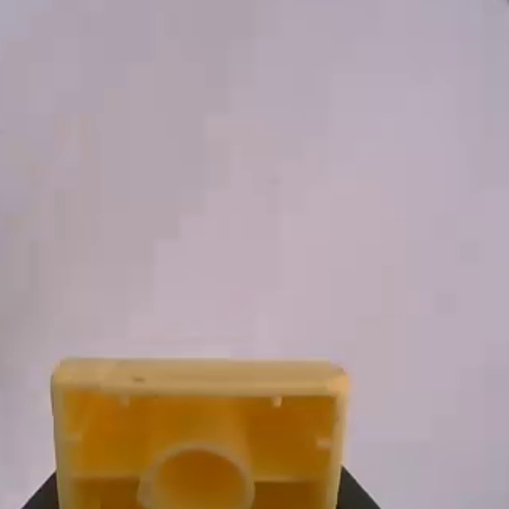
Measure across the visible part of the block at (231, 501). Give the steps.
Actual size ≈ 3.3 cm
Endpoints: (60, 501), (334, 501)
Apparent size = 334 - 60 = 274 px
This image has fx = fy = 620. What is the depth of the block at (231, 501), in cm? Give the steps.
Depth = focal length × actual size / apparent size = 620 × 3.3 / 274 = 7.5 cm
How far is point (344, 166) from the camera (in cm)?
31.5
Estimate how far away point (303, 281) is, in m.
0.300
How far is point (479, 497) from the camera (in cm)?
32.9
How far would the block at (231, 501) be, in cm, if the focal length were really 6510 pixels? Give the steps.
Depth = focal length × actual size / apparent size = 6510 × 3.3 / 274 = 78.4 cm
